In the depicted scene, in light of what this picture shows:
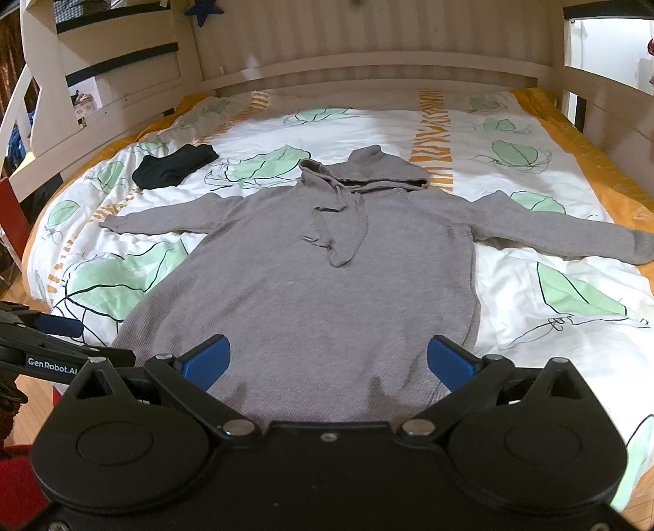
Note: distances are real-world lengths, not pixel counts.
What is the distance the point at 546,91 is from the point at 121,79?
1907 mm

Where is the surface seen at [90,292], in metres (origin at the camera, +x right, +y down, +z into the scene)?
(-0.334, 0.032, 0.324)

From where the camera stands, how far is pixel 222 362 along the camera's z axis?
4.61 inches

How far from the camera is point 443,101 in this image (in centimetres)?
101.5

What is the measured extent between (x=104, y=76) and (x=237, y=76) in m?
0.728

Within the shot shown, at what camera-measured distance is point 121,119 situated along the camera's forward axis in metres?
1.026

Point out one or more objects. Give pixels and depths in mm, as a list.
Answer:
- headboard [367,53]: 1128 mm
- hood [367,170]: 576 mm

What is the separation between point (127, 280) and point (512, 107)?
1.300 meters

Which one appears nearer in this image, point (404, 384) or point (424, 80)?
point (404, 384)

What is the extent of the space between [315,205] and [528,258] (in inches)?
14.12

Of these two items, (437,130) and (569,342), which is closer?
(569,342)

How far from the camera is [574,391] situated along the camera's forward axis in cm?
6.1

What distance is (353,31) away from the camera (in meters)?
1.091

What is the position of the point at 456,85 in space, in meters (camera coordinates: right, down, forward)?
(0.553, -0.810, 1.076)

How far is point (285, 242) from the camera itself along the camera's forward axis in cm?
45.4

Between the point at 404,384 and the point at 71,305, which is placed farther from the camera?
the point at 71,305

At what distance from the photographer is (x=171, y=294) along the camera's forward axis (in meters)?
0.377

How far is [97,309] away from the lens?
0.309m
